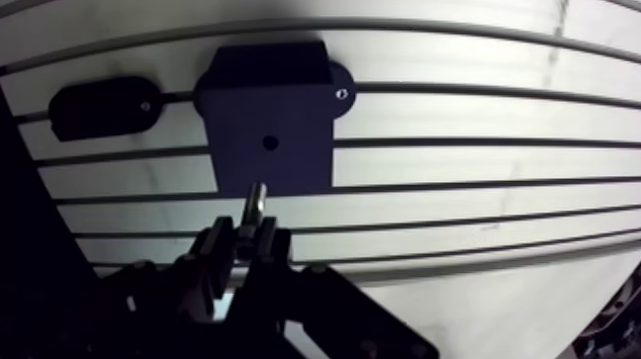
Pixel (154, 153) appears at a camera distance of 31.1 cm.
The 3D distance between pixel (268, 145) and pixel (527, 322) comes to 52.9 cm.
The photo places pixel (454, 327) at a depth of 50.6 cm.
